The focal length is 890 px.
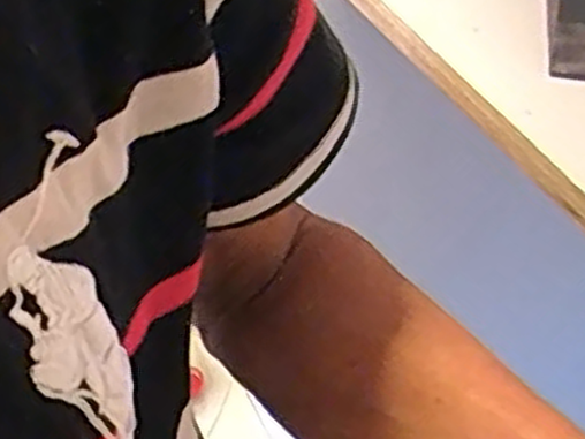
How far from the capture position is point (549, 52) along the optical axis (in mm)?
482

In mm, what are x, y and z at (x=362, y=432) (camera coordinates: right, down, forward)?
(24, 73, 301)

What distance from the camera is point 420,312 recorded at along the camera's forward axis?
31.0cm

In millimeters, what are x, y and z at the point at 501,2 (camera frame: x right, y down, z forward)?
(125, -129, 531)

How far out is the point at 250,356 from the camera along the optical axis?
0.338m

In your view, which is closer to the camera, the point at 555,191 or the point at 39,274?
the point at 39,274

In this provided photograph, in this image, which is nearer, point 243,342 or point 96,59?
point 96,59

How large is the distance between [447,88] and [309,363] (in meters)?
0.223

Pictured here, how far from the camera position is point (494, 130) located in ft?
1.498

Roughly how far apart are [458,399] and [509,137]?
20.5 cm

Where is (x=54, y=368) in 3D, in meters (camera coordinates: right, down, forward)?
(-0.048, 0.030, 0.178)

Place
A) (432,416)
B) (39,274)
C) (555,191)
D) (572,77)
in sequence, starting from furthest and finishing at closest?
1. (572,77)
2. (555,191)
3. (432,416)
4. (39,274)

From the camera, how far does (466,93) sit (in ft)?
1.552

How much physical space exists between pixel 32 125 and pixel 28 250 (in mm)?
25

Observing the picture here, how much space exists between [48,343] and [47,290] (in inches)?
0.42

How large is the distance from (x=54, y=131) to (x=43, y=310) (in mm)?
36

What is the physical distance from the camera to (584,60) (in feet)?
1.554

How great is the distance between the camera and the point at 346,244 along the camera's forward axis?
345 mm

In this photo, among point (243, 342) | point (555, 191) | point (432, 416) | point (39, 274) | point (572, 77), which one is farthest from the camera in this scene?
point (572, 77)

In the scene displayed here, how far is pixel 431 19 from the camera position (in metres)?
0.513

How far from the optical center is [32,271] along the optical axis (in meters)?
0.176

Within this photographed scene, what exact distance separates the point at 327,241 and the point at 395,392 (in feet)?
0.242
